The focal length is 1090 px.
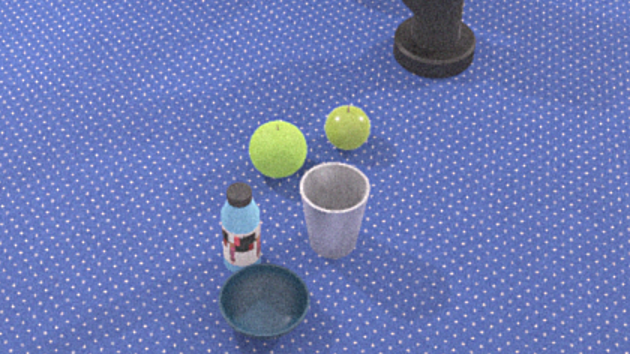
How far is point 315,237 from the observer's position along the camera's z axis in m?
1.345

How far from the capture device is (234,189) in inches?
50.26

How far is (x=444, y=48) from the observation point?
160.3cm

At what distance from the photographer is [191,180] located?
1458 millimetres

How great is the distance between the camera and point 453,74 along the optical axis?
5.277 feet

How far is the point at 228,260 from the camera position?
52.67 inches

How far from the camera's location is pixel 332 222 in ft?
4.281

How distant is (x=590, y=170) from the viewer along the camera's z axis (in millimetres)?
1483
